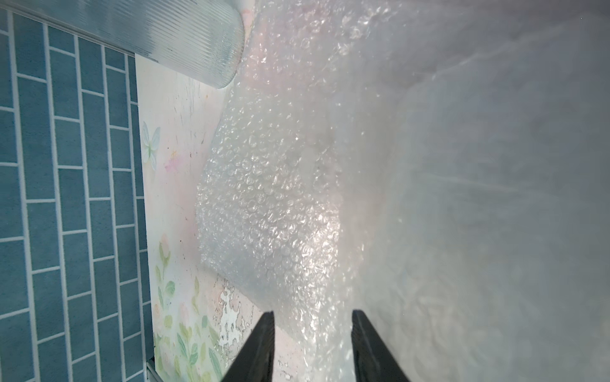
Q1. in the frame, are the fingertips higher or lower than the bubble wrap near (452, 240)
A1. The fingertips are lower in the frame.

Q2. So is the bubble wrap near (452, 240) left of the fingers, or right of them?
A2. Right, judging by the image.

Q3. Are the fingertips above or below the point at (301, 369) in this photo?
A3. In the photo, the fingertips are above the point at (301, 369).

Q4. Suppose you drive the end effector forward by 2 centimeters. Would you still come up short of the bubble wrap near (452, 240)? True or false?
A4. True

